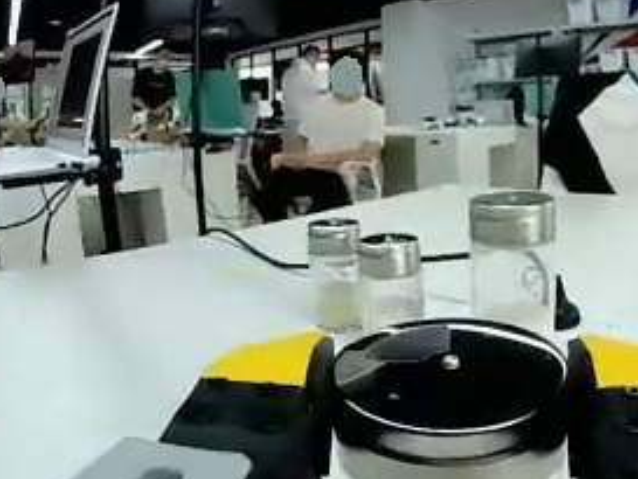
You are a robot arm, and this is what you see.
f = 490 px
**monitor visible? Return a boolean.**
true

